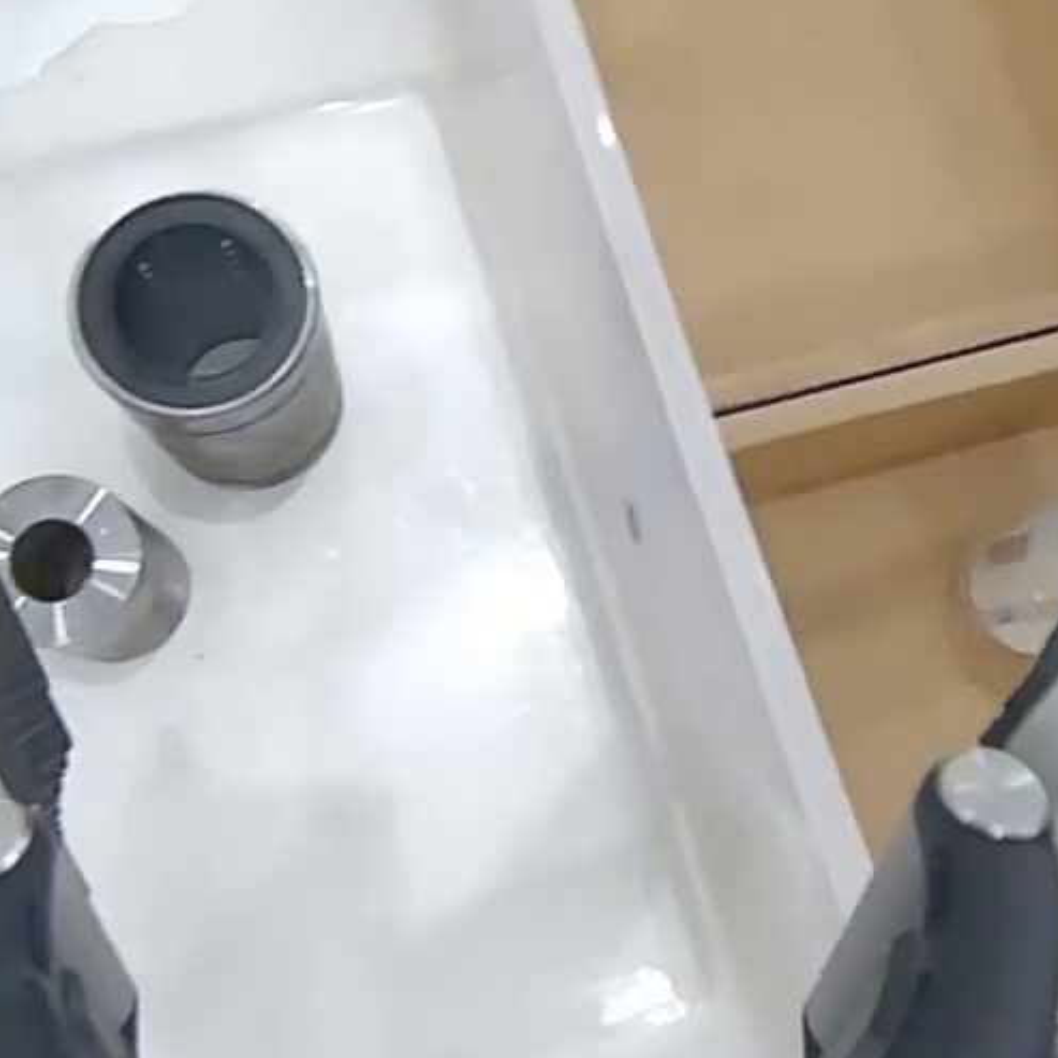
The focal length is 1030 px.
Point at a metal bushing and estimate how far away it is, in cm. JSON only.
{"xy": [196, 314], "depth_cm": 23.5}
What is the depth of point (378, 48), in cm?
28.3
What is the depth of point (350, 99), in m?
0.296
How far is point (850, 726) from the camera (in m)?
0.274
